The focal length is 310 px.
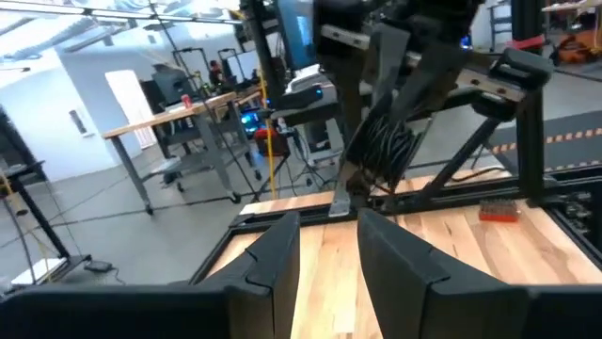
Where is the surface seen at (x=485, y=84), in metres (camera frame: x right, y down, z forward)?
(0.141, -0.068, 0.234)

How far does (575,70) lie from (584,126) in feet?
6.066

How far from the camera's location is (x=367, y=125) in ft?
0.645

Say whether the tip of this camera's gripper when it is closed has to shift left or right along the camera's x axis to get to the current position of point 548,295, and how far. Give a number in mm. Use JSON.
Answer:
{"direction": "right", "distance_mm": 19}

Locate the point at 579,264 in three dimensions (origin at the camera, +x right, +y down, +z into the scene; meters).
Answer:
(0.427, 0.141, 0.466)

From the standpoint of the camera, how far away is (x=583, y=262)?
0.468 metres

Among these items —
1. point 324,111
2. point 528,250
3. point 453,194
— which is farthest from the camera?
point 324,111

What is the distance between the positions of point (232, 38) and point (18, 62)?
3.129m

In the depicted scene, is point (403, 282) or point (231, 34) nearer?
point (403, 282)

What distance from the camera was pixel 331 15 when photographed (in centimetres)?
26.0

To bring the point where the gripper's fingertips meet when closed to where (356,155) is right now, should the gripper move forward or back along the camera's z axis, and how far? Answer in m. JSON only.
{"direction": "forward", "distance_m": 0.079}

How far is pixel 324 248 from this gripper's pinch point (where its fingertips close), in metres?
0.601

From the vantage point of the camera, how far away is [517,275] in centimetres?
47.9

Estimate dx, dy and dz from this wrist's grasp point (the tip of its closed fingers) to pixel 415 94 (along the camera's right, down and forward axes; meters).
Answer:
(0.070, -0.075, 0.109)

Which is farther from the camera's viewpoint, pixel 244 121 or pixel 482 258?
pixel 244 121

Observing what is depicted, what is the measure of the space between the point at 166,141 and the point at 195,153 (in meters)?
0.336

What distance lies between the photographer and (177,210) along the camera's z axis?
10.671ft

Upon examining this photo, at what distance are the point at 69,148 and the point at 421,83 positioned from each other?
19.904 ft

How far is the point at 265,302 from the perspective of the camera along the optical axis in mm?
49

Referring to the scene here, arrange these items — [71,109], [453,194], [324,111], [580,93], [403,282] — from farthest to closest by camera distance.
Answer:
[71,109] > [580,93] > [324,111] > [453,194] > [403,282]

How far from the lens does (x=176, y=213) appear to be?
317.6 cm

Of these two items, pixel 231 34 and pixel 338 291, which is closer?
pixel 338 291

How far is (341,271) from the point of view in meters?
0.601

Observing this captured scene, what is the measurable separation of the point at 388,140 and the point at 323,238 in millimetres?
563

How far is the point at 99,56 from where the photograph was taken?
4.680 meters

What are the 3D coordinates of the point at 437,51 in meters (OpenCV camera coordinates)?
(0.098, -0.088, 0.220)

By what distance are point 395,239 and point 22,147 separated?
115.59 inches
